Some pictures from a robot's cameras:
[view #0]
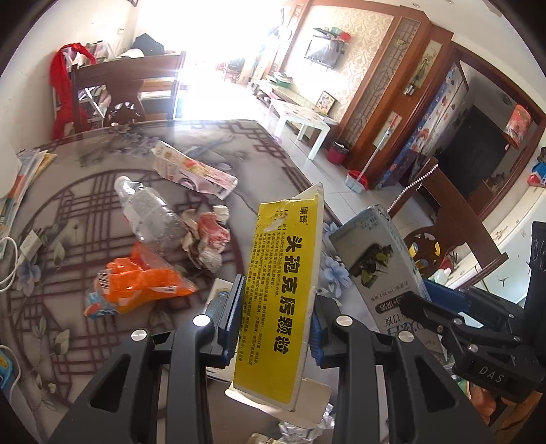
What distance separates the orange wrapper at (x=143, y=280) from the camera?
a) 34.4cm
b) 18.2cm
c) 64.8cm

b

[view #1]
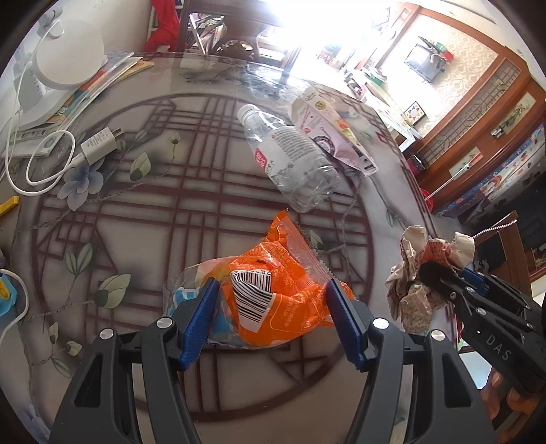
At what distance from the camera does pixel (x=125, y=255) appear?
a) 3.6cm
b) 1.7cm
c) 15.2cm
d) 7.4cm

c

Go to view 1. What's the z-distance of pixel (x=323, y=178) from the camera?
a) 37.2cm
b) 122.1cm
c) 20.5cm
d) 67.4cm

c

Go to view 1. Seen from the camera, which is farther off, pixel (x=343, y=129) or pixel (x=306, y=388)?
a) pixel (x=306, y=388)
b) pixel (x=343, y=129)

b

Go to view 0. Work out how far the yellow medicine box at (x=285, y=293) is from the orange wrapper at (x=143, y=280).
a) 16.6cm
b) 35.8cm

a

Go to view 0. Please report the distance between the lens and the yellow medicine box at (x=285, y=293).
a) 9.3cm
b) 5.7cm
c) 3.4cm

a

